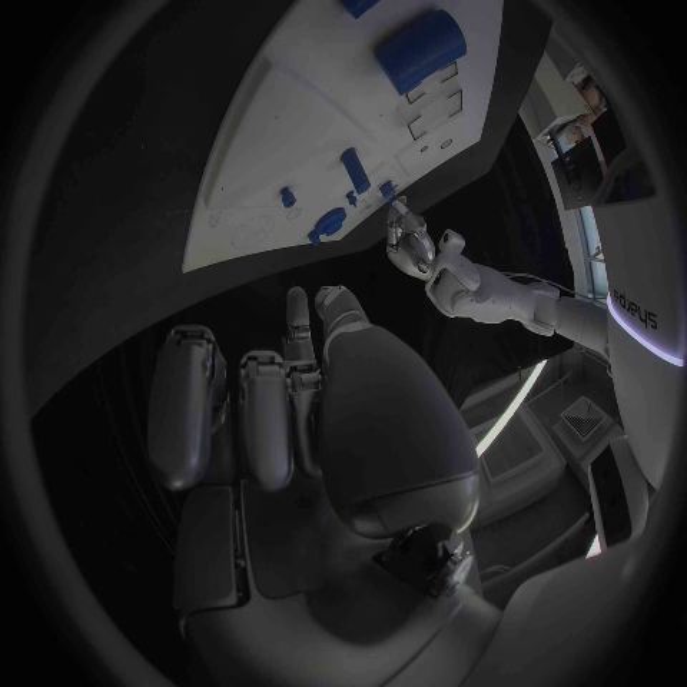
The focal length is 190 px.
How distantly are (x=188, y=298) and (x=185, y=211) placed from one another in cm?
18.5

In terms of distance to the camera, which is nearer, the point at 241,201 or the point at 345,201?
the point at 241,201

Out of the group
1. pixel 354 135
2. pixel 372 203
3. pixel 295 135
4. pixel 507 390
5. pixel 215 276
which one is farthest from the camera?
pixel 507 390

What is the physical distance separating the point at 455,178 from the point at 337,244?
0.392 metres

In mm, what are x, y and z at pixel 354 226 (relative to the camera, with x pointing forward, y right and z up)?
(442, 38, 230)

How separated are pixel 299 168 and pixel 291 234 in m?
0.160

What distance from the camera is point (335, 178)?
0.194 metres

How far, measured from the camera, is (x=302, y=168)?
152 millimetres

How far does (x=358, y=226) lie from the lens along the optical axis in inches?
18.72

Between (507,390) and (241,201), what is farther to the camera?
(507,390)

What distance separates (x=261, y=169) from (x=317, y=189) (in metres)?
0.088

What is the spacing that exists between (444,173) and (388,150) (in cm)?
28.9

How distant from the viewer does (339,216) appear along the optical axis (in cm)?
31.4

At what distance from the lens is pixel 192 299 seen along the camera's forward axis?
284mm

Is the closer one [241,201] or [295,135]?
[295,135]

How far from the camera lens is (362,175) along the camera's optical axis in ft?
0.532

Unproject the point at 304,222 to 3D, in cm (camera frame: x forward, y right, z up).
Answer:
(29.0, -5.8, 15.9)

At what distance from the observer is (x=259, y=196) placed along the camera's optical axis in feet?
0.506

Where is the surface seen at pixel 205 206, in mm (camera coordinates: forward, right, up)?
(136, -125, 102)

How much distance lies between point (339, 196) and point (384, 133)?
0.121 m

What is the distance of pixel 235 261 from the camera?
0.915 ft

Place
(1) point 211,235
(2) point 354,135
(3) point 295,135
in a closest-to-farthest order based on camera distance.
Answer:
(3) point 295,135, (2) point 354,135, (1) point 211,235

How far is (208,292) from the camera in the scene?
1.009 ft
